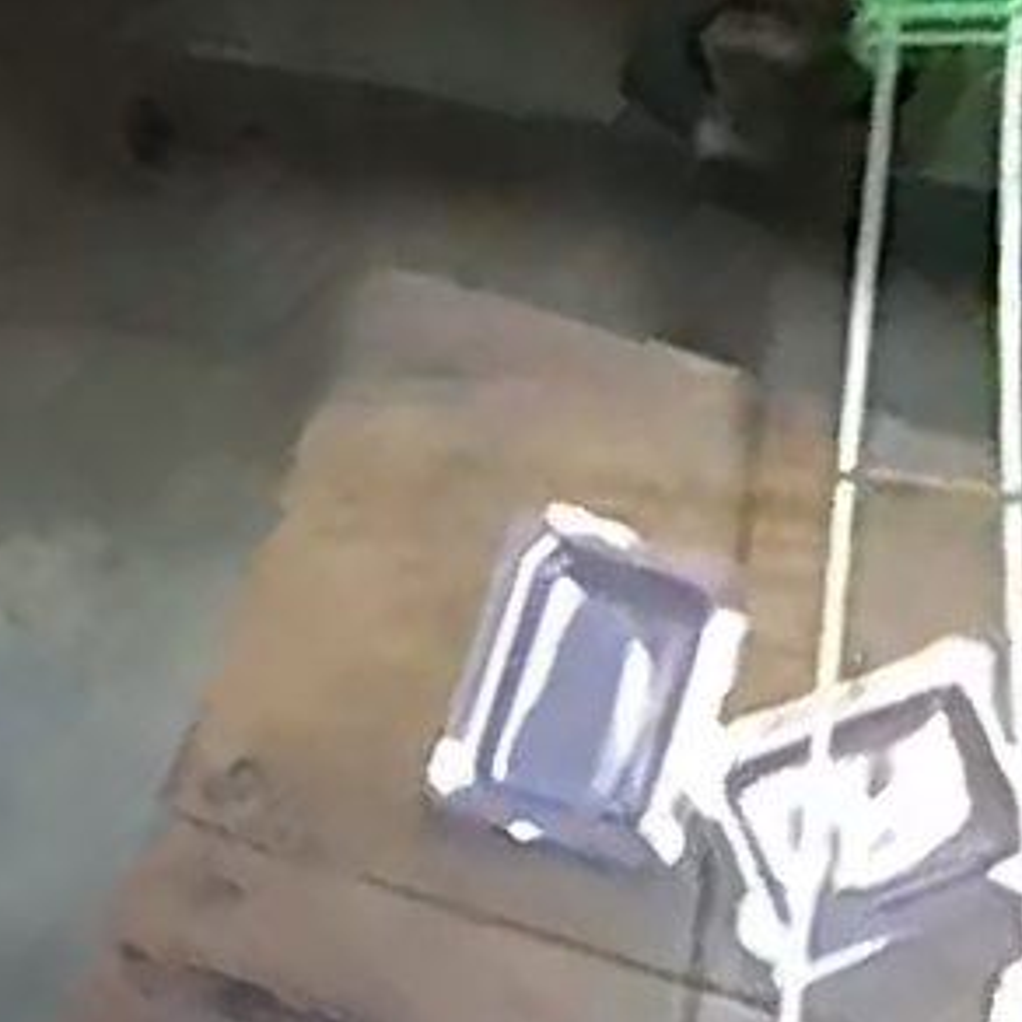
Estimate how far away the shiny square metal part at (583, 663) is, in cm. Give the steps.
Endpoints: (632, 529), (519, 843)
Real span ≈ 8.8 cm
Span in pixels = √((632 - 519)² + (843 - 529)²) = 334 px
Focal length ≈ 2380 px
Distance from the camera = focal length · real span / span in pixels = 2380 · 8.8 / 334 = 62.7 cm
